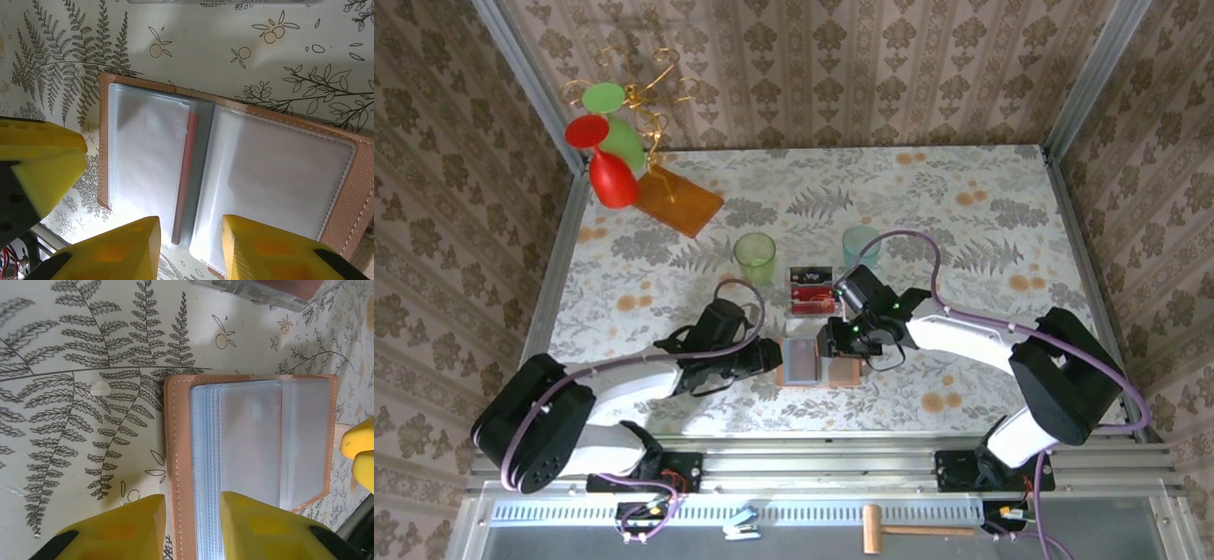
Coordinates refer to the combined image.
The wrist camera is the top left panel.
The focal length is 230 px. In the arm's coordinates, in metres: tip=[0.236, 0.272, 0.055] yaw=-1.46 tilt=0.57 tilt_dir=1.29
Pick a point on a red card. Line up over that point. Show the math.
Red card: pixel (188, 169)
Going straight down, the gripper lands at: (221, 194)
Error right in the picture: about -0.019 m
Error up in the picture: about 0.011 m
Picture right, in the arm's axes = (cos(yaw), sin(yaw)) = (cos(-1.46), sin(-1.46)) = (0.111, -0.994)
Picture up, in the arm's axes = (-sin(yaw), cos(yaw)) = (0.994, 0.111)
Move = error right * picture right + error up * picture up = -0.019 * (0.111, -0.994) + 0.011 * (0.994, 0.111) = (0.009, 0.020) m
Target = tip + move = (0.236, 0.272) + (0.009, 0.020) = (0.245, 0.292) m
Distance to move = sqrt(0.009^2 + 0.020^2) = 0.022 m
Lined up to begin with (within 0.02 m)? 0.022 >= 0.02, so no
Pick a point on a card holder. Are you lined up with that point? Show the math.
Card holder: pixel (274, 175)
Going straight down, the gripper lands at: (221, 194)
Error right in the picture: about 0.026 m
Error up in the picture: about 0.016 m
Picture right, in the arm's axes = (cos(yaw), sin(yaw)) = (cos(-1.46), sin(-1.46)) = (0.111, -0.994)
Picture up, in the arm's axes = (-sin(yaw), cos(yaw)) = (0.994, 0.111)
Move = error right * picture right + error up * picture up = 0.026 * (0.111, -0.994) + 0.016 * (0.994, 0.111) = (0.019, -0.024) m
Target = tip + move = (0.236, 0.272) + (0.019, -0.024) = (0.255, 0.248) m
Distance to move = sqrt(0.019^2 + (-0.024)^2) = 0.031 m
Lined up (within 0.02 m)? 0.031 >= 0.02, so no
